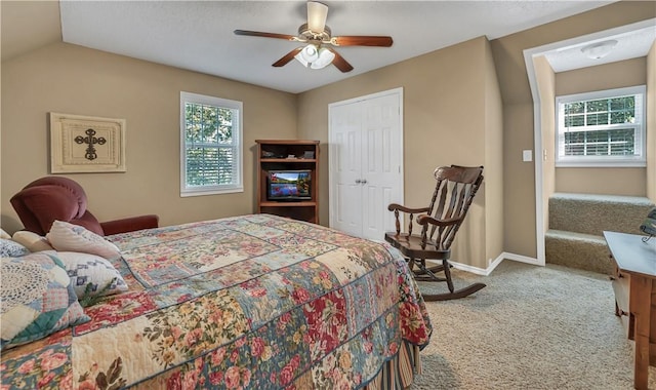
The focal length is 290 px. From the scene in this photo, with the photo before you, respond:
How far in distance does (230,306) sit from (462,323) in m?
1.85

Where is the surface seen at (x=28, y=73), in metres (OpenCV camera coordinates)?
(-2.81, -1.14, 2.73)

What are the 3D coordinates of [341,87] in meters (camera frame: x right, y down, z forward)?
(0.21, -1.60, 4.34)

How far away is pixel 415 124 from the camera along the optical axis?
11.5 ft

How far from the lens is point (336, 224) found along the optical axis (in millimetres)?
4562

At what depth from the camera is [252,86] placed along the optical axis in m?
4.44

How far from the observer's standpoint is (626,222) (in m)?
3.25

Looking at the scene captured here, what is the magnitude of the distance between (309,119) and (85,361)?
4.55 metres

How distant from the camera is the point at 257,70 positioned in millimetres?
3828

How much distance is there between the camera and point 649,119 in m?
3.46

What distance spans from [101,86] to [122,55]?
43 cm

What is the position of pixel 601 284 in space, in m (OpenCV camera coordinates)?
(2.59, 0.85, 2.76)

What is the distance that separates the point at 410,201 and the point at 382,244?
2124mm

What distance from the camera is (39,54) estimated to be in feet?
9.12

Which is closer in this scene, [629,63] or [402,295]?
[402,295]

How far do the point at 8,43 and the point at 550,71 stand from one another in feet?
19.1

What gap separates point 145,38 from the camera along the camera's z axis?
9.45 ft

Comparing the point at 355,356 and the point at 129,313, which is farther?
the point at 355,356

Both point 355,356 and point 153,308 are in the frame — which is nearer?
point 153,308

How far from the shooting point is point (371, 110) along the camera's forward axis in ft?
13.0

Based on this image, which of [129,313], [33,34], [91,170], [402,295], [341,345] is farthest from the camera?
[91,170]

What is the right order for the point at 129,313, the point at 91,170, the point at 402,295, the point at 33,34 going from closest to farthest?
the point at 129,313 → the point at 402,295 → the point at 33,34 → the point at 91,170

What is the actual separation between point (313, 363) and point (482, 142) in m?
2.77
